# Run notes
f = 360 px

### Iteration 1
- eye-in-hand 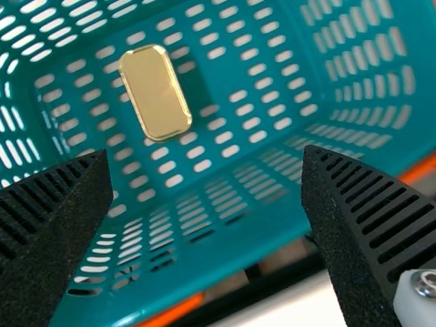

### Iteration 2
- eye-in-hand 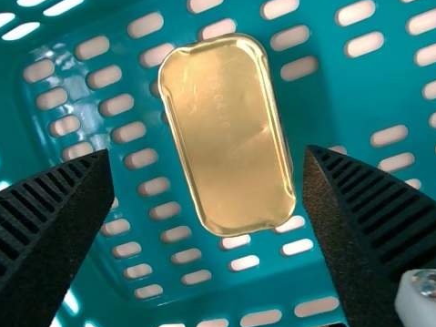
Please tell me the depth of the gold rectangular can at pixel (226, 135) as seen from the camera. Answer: 167 mm
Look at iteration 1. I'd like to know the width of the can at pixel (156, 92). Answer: 51 mm
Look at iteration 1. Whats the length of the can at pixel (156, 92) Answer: 95 mm
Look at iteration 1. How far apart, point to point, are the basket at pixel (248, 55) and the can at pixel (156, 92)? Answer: 126 mm
